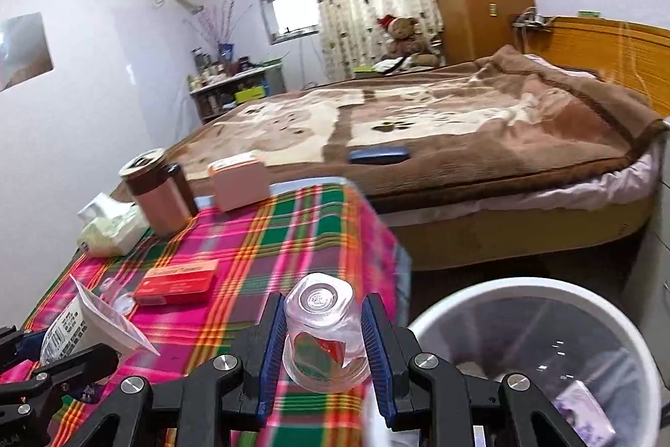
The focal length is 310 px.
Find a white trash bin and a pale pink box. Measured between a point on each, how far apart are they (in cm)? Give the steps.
White trash bin: pixel (550, 330), depth ≈ 22.9 cm
Pale pink box: pixel (241, 180), depth ≈ 47.6 cm
Offset across the image ≈ 38.7 cm
Depth offset = 47.6 - 22.9 = 24.7 cm
Straight-line distance = sqrt(offset across the image^2 + depth offset^2) = sqrt(38.7^2 + 24.7^2) = 45.9 cm
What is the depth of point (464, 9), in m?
1.421
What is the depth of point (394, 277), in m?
0.458
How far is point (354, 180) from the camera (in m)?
0.619
